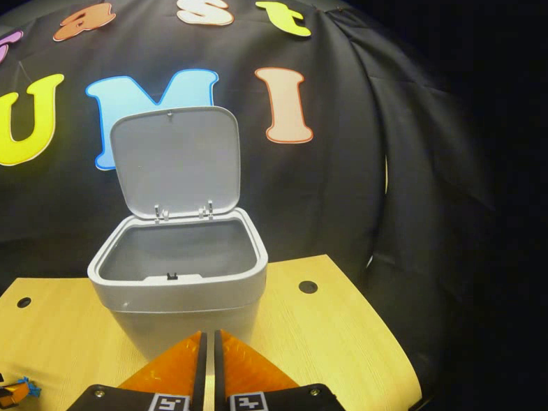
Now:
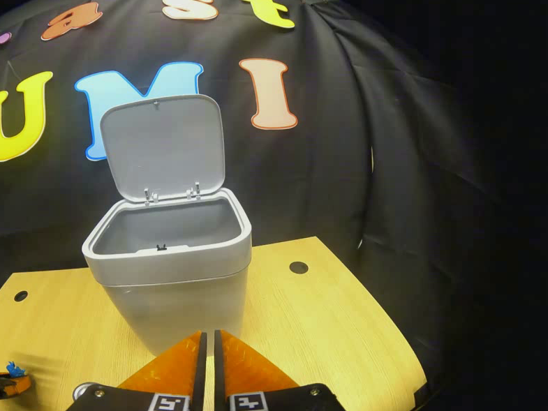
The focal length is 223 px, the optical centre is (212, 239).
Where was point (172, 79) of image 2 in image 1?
[187, 87]
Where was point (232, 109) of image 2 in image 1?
[247, 120]
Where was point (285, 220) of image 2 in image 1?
[297, 236]
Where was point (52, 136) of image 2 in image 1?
[61, 142]
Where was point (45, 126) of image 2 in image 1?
[54, 132]
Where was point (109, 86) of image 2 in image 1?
[121, 92]
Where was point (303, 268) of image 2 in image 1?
[312, 287]
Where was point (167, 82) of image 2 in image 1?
[181, 90]
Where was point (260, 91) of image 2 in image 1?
[275, 102]
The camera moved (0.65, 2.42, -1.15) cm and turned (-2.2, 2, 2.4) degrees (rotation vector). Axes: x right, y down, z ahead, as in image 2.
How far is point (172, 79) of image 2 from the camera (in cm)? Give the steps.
Match in image 1: (187, 87)
Lens distortion: too large to triangulate
Estimated depth ≈ 41.1 cm
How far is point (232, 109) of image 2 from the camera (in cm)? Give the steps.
Match in image 1: (247, 120)
Lens distortion: too large to triangulate
Estimated depth ≈ 49.4 cm
